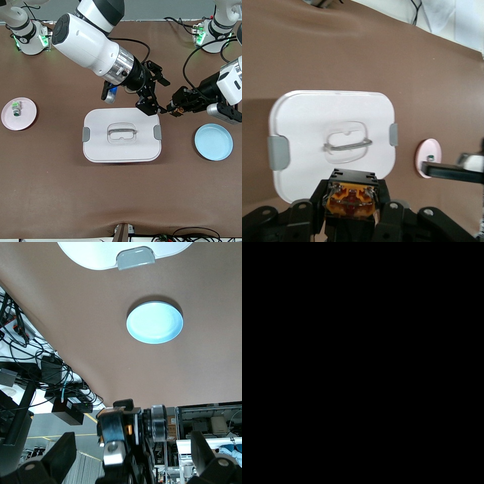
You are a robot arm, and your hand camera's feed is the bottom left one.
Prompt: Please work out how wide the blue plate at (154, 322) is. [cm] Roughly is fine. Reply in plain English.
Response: From the image, the width of the blue plate at (154, 322) is estimated at 19 cm.

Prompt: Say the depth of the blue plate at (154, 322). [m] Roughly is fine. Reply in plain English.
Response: In camera coordinates, the blue plate at (154, 322) has a depth of 0.66 m.

